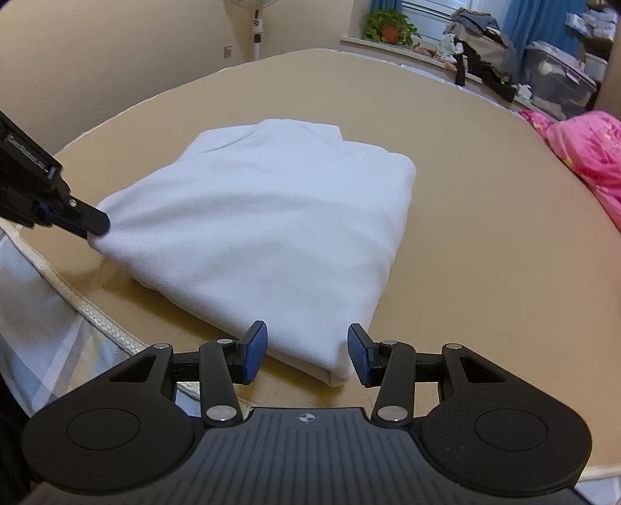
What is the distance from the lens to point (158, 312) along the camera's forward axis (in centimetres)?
21.7

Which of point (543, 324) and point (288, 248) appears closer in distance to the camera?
point (288, 248)

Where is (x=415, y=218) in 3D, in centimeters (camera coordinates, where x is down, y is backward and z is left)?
(-5.5, -34.0, -13.2)

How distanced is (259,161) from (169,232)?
105 millimetres

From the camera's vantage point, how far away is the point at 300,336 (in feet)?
0.594

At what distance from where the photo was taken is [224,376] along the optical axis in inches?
2.95

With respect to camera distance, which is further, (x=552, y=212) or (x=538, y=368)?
(x=552, y=212)

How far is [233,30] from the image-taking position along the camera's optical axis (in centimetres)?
157.2

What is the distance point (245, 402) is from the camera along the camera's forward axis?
18.2cm

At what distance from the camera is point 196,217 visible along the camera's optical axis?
222 millimetres

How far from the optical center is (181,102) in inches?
20.63

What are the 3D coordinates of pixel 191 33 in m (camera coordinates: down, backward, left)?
(-1.450, -1.300, 0.740)

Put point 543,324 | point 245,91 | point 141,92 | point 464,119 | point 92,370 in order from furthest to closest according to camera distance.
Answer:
point 141,92 > point 464,119 > point 245,91 > point 543,324 > point 92,370

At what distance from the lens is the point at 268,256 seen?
20.6cm

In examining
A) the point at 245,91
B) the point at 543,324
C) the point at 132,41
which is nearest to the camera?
the point at 543,324

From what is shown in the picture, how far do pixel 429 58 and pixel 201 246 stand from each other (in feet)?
7.090

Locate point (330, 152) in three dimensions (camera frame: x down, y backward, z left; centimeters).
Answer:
(-10.4, -26.0, -2.1)

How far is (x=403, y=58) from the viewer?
5.262 ft

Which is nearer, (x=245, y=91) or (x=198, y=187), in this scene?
(x=198, y=187)

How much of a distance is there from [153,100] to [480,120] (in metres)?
0.976

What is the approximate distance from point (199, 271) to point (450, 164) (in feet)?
1.554

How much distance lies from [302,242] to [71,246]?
0.259 m

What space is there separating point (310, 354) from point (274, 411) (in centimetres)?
11.7
